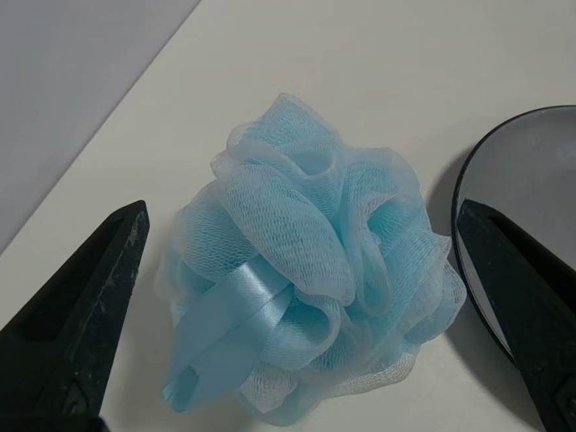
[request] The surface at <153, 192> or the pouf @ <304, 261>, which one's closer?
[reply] The pouf @ <304, 261>.
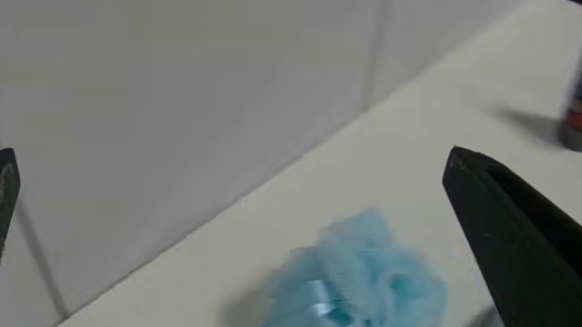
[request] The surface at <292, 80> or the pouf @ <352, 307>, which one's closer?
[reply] The pouf @ <352, 307>.
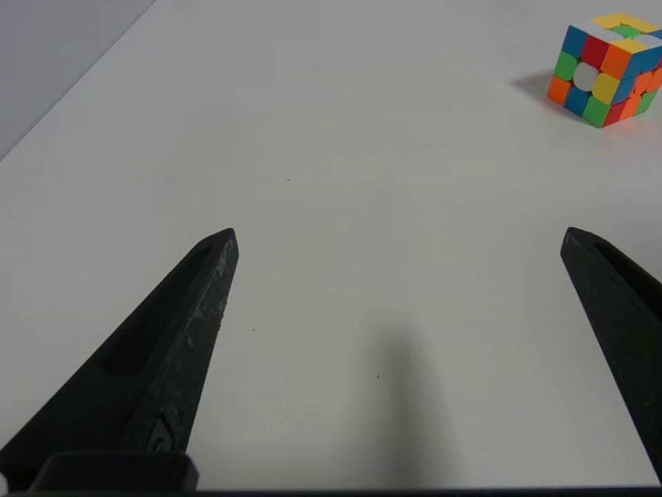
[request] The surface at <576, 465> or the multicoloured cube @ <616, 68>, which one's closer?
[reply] The surface at <576, 465>.
